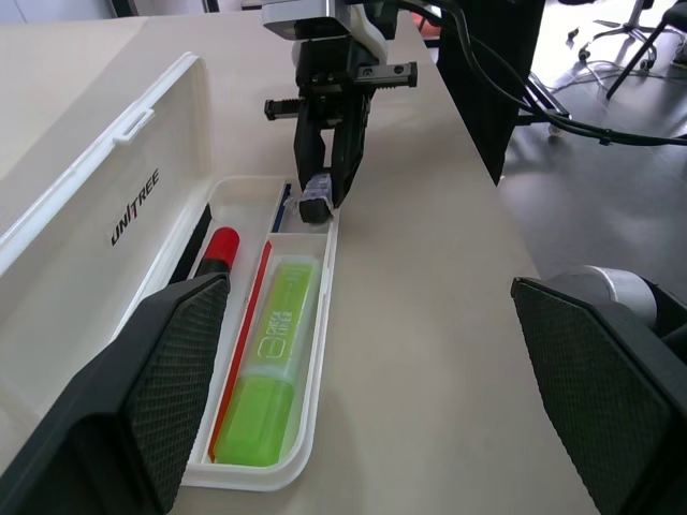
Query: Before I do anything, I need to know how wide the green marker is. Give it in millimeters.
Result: 25mm
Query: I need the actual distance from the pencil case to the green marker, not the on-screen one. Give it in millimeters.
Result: 96mm
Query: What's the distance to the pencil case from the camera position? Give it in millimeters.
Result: 194mm
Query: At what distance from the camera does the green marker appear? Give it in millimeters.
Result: 196mm
